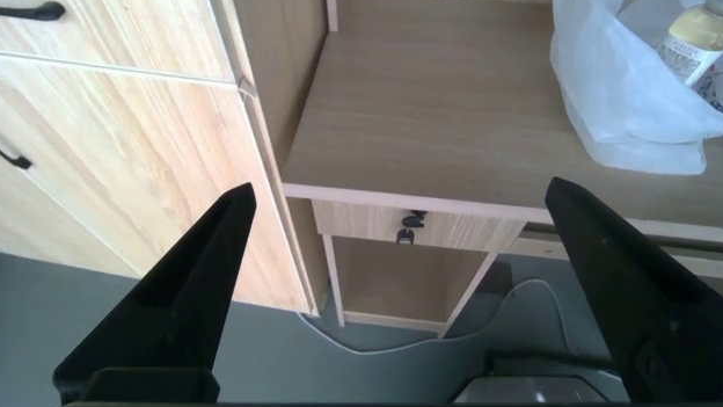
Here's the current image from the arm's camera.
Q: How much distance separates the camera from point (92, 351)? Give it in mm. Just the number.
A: 71
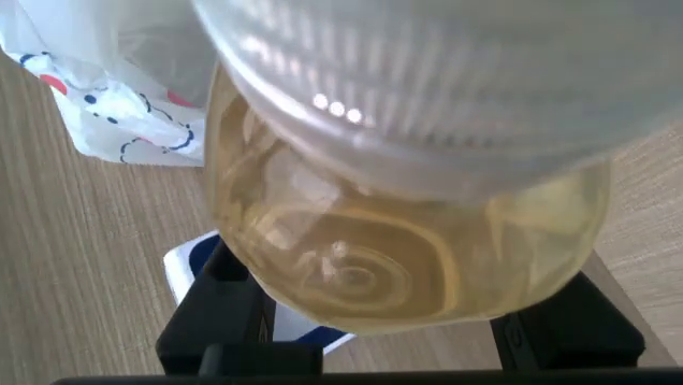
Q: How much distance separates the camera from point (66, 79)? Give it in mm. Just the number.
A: 189
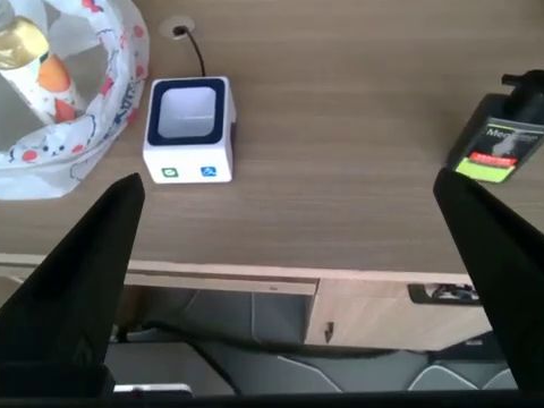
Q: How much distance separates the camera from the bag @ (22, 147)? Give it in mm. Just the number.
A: 359
